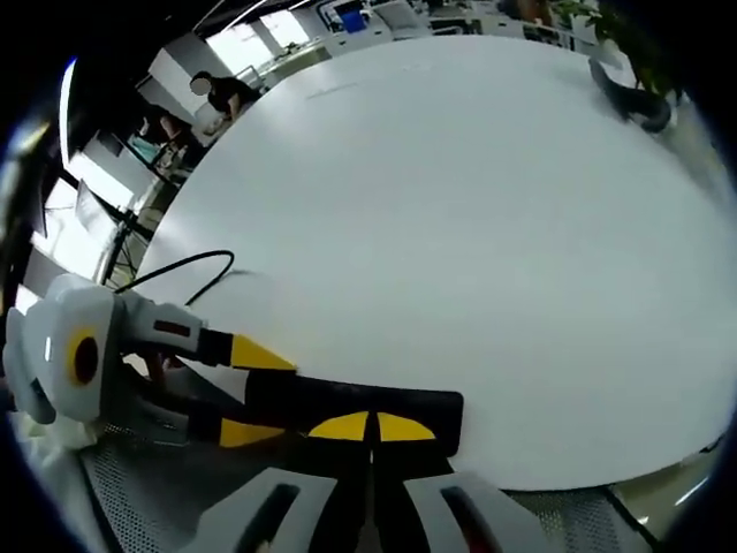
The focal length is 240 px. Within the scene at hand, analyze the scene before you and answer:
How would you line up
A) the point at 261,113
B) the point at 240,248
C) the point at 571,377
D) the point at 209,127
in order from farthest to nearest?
the point at 209,127
the point at 261,113
the point at 240,248
the point at 571,377

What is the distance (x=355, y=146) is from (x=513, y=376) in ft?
0.906

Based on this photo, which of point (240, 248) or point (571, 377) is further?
point (240, 248)

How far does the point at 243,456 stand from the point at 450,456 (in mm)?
148

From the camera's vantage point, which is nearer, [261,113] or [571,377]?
[571,377]

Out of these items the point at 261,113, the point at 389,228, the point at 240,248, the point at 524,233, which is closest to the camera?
the point at 524,233

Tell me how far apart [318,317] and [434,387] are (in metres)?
0.096

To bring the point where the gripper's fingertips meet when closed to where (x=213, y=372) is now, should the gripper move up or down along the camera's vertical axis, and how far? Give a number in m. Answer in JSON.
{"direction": "down", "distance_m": 0.021}

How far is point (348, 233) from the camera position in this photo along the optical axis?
0.198 metres

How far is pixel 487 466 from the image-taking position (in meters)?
0.101

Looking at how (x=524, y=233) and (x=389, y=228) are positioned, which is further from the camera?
(x=389, y=228)

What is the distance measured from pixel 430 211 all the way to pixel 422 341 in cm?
10.1

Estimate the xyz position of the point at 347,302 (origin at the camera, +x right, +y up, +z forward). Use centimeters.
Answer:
(-1.6, -0.5, 17.3)

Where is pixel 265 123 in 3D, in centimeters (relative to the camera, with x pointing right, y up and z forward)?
(-25.3, 41.4, 43.9)

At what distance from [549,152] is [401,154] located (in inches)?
6.11

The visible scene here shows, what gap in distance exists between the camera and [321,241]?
20.5 centimetres

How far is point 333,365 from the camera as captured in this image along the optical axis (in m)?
0.159

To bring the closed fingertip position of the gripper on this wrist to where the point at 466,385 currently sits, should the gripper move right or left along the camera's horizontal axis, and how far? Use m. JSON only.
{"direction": "right", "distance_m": 0.044}

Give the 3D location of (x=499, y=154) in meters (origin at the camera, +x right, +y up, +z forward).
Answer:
(0.120, 0.131, 0.176)

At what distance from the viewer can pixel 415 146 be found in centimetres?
21.4

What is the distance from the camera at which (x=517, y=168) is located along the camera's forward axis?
16.4 cm

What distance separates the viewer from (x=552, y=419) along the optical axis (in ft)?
0.319

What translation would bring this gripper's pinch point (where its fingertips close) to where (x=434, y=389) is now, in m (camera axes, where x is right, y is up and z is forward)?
(0.026, 0.000, 0.003)

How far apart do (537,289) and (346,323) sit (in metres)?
0.131

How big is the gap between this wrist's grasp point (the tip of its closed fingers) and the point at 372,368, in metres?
0.025

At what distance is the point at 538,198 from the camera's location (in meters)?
0.148

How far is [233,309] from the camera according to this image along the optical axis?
0.712 feet
